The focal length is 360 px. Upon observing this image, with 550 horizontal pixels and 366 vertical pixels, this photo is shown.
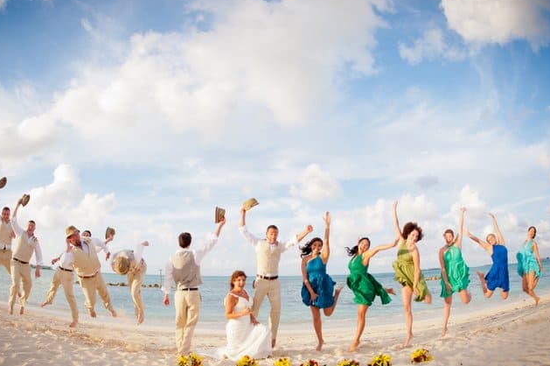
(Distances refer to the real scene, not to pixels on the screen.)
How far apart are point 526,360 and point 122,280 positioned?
78.3 m

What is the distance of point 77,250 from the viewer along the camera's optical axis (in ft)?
27.6

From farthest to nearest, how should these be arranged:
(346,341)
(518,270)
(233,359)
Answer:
(518,270), (346,341), (233,359)

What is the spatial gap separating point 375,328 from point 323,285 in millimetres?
7718

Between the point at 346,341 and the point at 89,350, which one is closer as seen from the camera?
the point at 89,350

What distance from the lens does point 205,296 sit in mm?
37091

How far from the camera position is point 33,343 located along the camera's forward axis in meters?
6.79

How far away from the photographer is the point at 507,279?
34.6ft

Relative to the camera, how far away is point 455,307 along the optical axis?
61.5ft

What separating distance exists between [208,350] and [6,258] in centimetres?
728

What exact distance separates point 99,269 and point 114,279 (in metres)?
76.0

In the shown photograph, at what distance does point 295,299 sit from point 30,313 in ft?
70.6

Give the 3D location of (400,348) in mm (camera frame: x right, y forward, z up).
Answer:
(2648, 7530, -3491)

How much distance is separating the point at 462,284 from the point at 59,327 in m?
11.0

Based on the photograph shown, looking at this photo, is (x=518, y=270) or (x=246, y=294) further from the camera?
(x=518, y=270)

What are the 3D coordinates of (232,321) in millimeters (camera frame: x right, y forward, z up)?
(-797, 6527, -2573)

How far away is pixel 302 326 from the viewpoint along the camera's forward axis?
15.2 m

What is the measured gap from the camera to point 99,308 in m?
20.6

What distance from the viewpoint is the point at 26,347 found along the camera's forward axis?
252 inches

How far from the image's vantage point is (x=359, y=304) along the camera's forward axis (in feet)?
23.9

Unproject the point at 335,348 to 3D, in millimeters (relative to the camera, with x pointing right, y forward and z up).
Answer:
(1348, 7978, -3717)

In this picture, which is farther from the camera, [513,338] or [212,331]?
[212,331]

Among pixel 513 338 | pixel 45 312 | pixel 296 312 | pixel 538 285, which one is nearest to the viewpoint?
pixel 513 338
